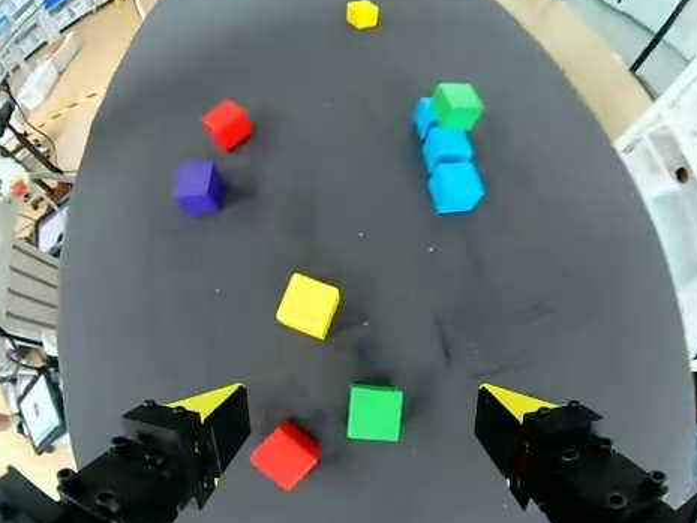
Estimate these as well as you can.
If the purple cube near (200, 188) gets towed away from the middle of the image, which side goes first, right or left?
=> Left.
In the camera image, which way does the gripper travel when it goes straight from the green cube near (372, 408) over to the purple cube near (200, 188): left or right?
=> Left.
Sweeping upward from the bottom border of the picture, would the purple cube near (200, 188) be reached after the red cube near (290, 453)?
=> Yes.
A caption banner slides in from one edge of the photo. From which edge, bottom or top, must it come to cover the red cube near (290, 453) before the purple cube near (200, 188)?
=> Bottom.
